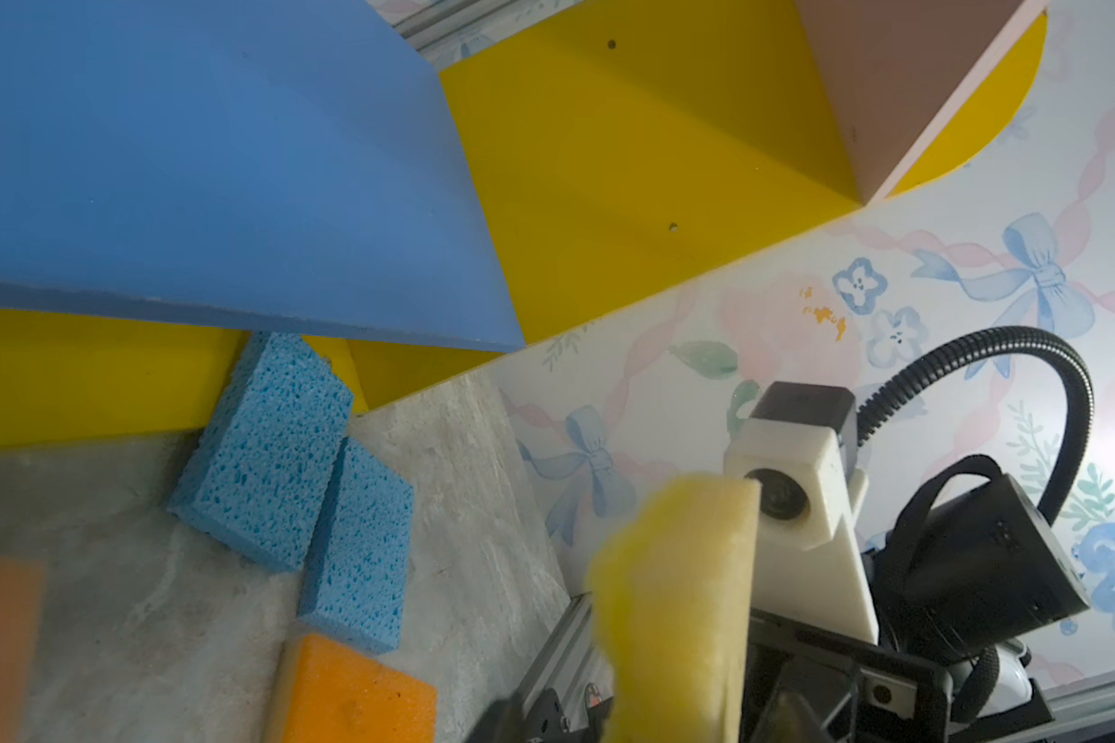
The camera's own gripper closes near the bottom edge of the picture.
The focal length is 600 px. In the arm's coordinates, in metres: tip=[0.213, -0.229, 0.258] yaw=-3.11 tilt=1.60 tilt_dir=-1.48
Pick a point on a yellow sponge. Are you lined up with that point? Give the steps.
Yellow sponge: at (665, 650)
Where the gripper would land if lowered vertically: below the image
Error right in the image ~ -0.014 m
Error up in the image ~ -0.001 m
Image right, in the arm's axes = (cos(yaw), sin(yaw)) = (cos(-3.11), sin(-3.11)) = (-1.000, -0.032)
Image up, in the arm's axes = (-sin(yaw), cos(yaw)) = (0.032, -1.000)
Move = error right * image right + error up * image up = -0.014 * (-1.000, -0.032) + (-0.001) * (0.032, -1.000) = (0.014, 0.001) m
New position = tip + move = (0.213, -0.229) + (0.014, 0.001) = (0.227, -0.228) m
Length of the move = sqrt(0.014**2 + 0.001**2) = 0.014 m
Lined up (within 0.02 m)? 0.014 < 0.02, so yes
